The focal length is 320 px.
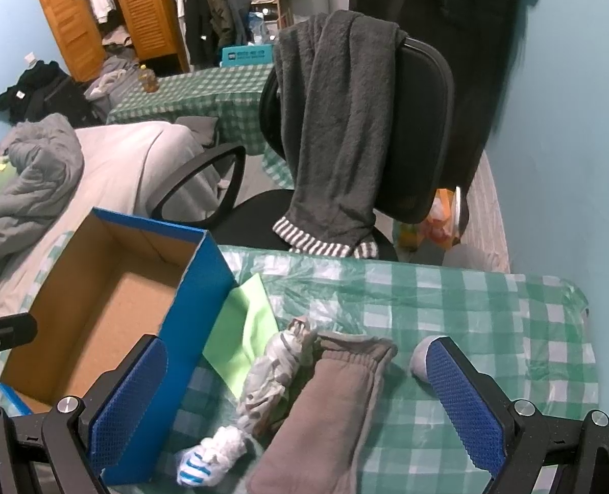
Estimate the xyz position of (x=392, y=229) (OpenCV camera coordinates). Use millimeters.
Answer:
(296, -60, 1028)

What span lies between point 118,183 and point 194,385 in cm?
93.1

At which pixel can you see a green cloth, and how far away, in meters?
[240,330], 0.384 meters

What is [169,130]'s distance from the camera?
1.186 meters

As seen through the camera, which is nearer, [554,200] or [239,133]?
[554,200]

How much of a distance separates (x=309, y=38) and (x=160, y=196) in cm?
46.8

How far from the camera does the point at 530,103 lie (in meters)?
0.577

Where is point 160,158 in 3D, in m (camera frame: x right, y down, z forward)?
(-0.553, -0.346, 1.095)

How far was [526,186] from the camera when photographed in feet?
2.086

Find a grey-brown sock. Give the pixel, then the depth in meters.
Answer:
(324, 426), 0.253 meters

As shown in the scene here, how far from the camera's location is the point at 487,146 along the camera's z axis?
3.045ft

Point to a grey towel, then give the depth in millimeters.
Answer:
(339, 125), 601 millimeters

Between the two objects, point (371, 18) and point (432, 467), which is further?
point (371, 18)

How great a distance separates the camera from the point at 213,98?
57.48 inches

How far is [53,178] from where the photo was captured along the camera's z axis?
86.8 cm

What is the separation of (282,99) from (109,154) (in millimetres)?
910

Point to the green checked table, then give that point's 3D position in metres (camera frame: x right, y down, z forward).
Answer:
(462, 299), at (0.211, 0.069, 0.379)

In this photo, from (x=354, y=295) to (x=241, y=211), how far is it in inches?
19.40

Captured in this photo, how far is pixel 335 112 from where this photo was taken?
589 mm

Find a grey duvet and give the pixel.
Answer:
(19, 197)

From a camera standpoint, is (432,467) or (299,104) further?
(299,104)

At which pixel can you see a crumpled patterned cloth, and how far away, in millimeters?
(273, 375), 301 millimeters

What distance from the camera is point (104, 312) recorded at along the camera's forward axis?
1.354 feet
